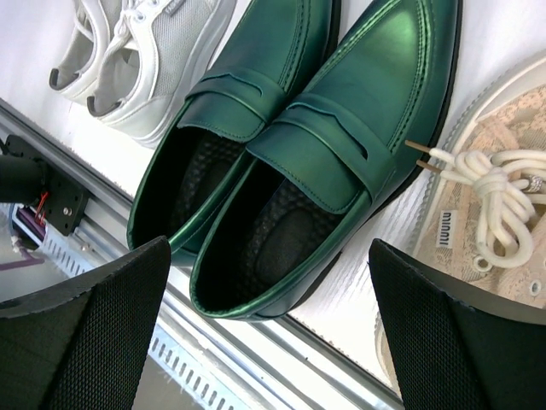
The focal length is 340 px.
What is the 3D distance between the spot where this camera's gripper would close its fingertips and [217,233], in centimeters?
9.3

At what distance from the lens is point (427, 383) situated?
0.09m

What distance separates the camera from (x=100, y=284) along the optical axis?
0.09 m

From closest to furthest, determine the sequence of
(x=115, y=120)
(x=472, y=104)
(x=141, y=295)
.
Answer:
(x=141, y=295) < (x=472, y=104) < (x=115, y=120)

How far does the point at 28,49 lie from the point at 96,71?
0.28m

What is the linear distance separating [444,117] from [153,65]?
0.25 meters

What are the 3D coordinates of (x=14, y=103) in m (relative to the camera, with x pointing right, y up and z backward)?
(-0.399, 0.155, -0.507)

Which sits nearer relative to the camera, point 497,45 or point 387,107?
point 387,107

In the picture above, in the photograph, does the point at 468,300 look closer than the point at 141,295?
Yes

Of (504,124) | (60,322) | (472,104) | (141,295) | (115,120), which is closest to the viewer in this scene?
(60,322)

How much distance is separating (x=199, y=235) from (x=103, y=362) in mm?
155

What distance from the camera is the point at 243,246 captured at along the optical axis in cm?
27.9

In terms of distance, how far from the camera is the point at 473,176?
0.17 meters

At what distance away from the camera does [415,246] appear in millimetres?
223

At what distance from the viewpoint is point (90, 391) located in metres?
0.09

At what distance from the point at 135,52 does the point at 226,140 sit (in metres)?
0.13

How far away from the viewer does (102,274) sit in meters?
0.10

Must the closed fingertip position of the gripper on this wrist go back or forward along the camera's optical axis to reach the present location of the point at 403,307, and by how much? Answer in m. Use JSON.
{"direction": "back", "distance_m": 0.040}

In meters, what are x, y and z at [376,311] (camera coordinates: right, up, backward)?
(0.084, -0.087, -0.272)

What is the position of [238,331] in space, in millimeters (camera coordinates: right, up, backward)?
(-35, -125, -328)

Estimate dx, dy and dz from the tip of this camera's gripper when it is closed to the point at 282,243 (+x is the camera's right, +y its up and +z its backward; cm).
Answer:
(1.0, -1.3, -12.1)

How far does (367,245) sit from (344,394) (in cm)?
12.9

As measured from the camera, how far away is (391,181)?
0.23 meters

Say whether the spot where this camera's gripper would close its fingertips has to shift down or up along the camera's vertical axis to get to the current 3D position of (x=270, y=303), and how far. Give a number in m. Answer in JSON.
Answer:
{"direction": "down", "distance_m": 0.046}

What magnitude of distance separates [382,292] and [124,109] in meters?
0.27

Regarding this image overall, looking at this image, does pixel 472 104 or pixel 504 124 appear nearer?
pixel 504 124

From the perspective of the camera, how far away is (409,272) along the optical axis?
10.3cm
